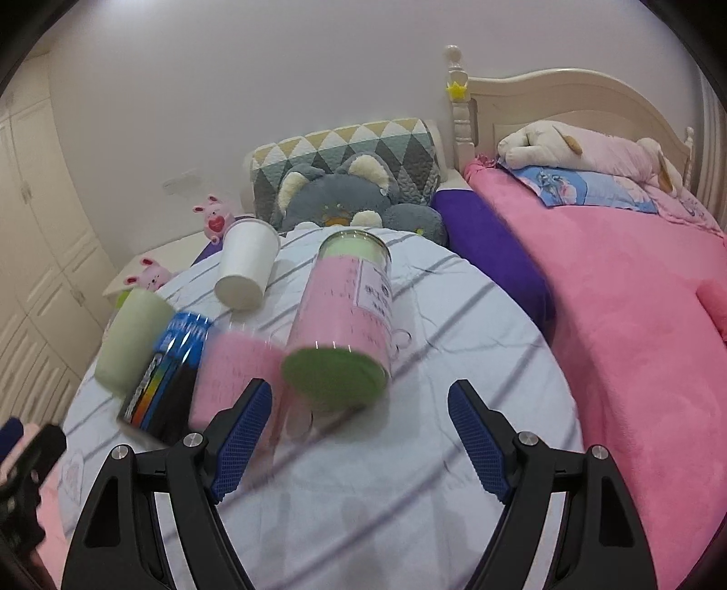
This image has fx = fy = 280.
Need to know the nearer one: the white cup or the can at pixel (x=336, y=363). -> The can
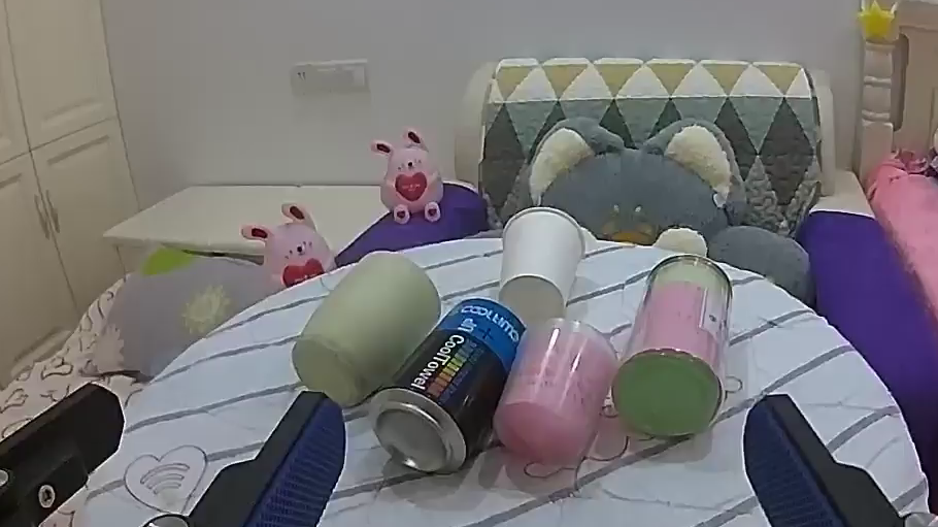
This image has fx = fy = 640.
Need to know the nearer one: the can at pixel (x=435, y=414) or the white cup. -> The can
